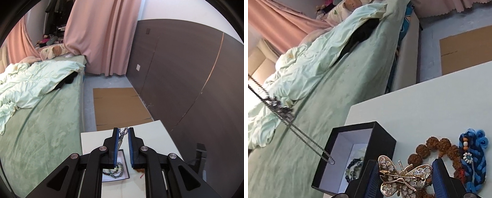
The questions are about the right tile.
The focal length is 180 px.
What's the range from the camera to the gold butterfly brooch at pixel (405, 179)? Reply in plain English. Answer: It's about 12.1cm away.
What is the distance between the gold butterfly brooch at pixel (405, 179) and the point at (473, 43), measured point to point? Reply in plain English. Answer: 121.1cm
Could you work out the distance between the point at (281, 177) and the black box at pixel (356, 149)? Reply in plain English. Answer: roughly 33.9cm
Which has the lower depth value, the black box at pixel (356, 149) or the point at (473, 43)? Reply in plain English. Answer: Should be the black box at pixel (356, 149).
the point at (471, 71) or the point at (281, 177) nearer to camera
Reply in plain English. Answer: Should be the point at (471, 71).
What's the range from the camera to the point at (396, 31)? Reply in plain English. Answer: Depth: 91.6cm.
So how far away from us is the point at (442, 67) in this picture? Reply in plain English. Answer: The camera is 104.3cm from the point at (442, 67).
